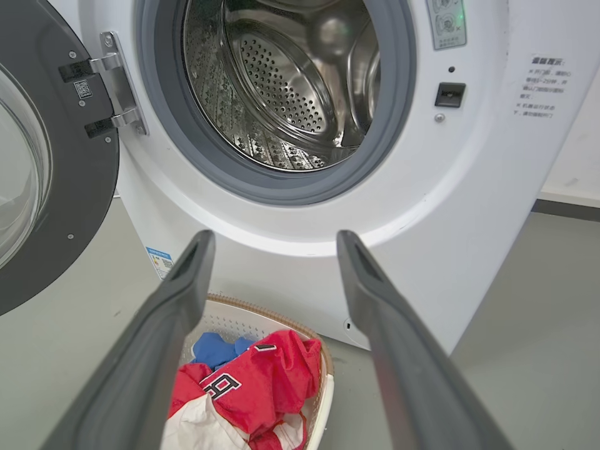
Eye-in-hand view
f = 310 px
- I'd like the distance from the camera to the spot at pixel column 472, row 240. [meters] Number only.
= 0.36
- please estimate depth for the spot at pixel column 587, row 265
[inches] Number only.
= 30
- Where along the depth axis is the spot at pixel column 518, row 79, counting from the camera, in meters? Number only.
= 0.26
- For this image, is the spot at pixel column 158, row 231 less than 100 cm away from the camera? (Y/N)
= Y.
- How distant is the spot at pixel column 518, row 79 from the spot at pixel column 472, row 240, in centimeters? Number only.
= 17
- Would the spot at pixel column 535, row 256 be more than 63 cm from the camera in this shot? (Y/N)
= Y.
